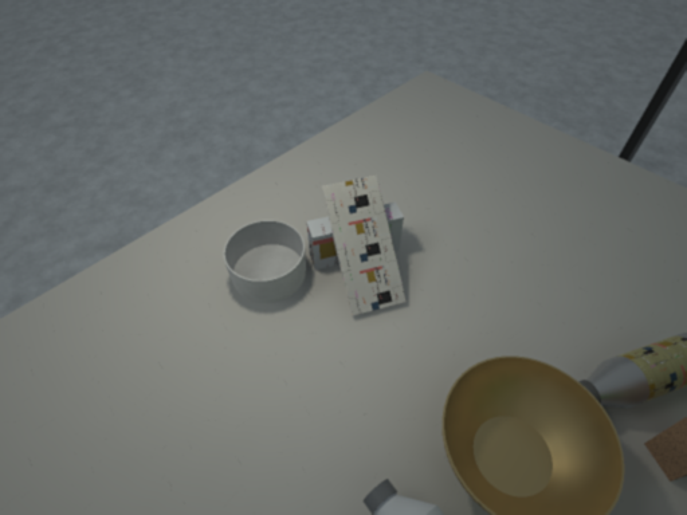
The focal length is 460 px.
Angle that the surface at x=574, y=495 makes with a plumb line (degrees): 42
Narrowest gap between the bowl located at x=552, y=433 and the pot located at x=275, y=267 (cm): 23.0
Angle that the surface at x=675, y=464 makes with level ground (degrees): 90
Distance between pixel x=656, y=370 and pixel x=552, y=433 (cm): 12.8
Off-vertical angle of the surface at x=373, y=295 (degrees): 52
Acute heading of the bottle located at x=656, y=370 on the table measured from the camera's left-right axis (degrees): 19
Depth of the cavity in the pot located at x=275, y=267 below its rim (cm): 4.6
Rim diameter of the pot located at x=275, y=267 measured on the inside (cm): 9.9
